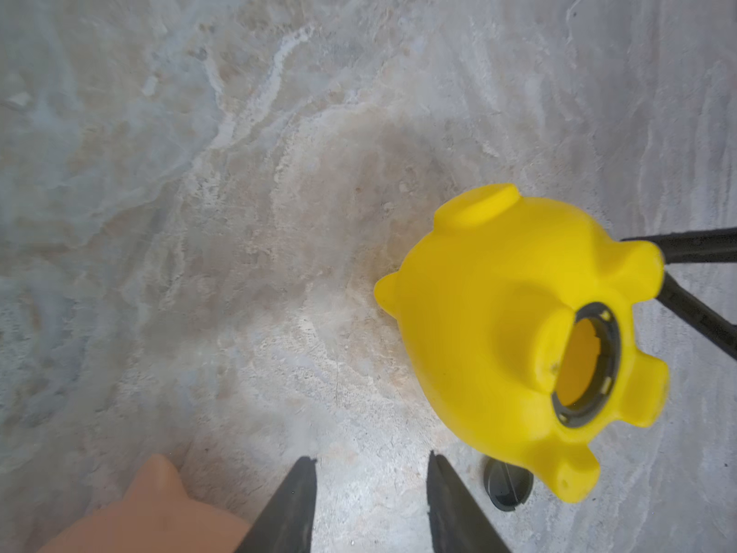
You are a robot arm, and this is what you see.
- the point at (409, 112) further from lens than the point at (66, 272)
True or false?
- true
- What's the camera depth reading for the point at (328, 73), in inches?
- roughly 7.2 inches
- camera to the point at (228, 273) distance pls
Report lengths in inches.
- roughly 6.4 inches
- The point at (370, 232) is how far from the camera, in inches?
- roughly 7.3 inches
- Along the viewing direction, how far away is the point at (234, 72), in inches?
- roughly 6.7 inches
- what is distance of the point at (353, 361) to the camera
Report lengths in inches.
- roughly 7.0 inches
